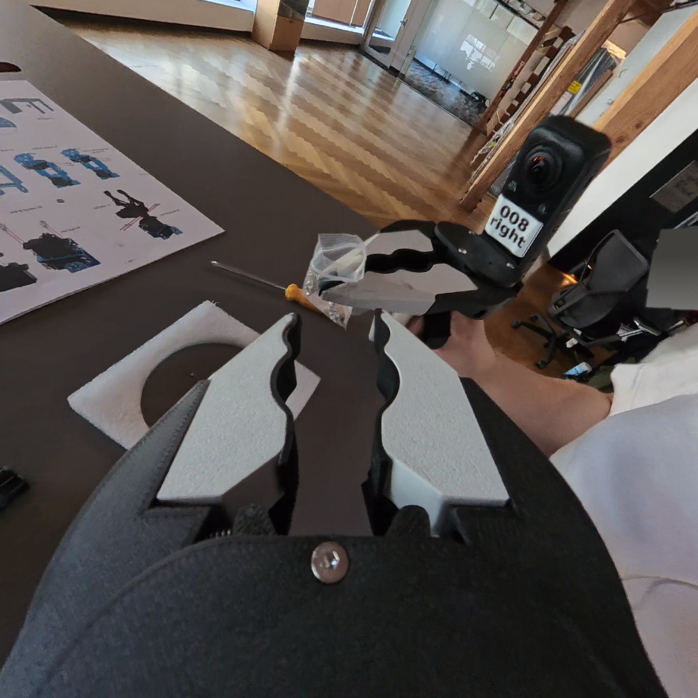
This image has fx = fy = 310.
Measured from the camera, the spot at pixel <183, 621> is 2 in away.
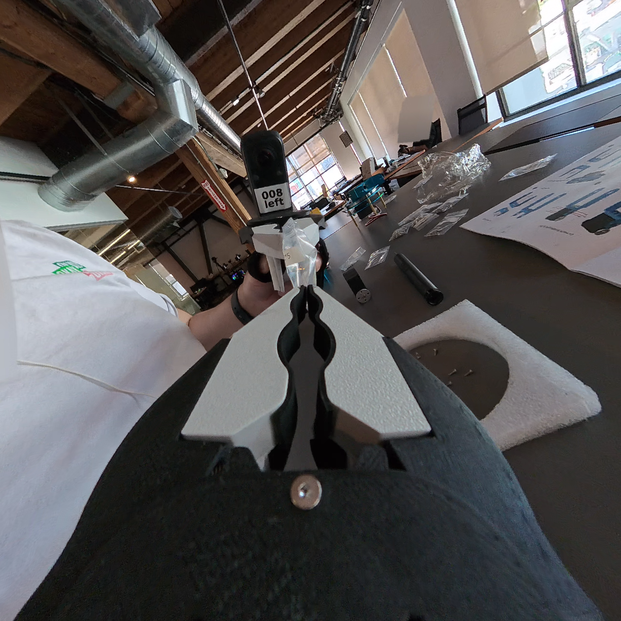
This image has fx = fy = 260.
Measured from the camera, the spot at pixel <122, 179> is 114 in away.
